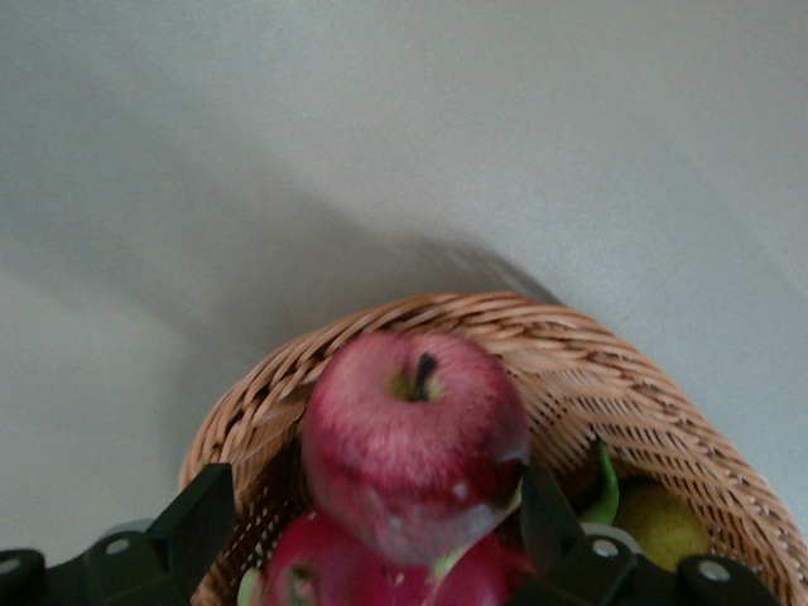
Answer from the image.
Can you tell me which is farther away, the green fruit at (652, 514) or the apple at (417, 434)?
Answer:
The green fruit is deeper.
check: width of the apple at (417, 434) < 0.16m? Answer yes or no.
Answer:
yes
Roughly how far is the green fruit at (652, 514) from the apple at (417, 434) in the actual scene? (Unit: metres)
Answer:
Roughly 0.182m in a straight line.
